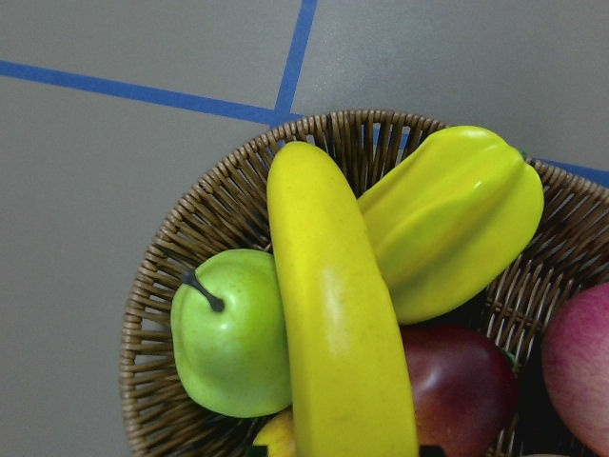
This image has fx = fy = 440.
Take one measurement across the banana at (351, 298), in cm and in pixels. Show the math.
Real size ≈ 3.6 cm
Edge pixels: (284, 307), (388, 294)
Size in pixels = sqrt((388 - 284)^2 + (307 - 294)^2) = 105 px
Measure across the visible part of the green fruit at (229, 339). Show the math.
Real size ≈ 6.8 cm
Edge pixels: (220, 252), (237, 416)
Size in pixels = sqrt((237 - 220)^2 + (416 - 252)^2) = 165 px
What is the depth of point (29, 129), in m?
0.276
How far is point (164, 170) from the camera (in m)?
0.266
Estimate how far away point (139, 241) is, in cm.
25.8
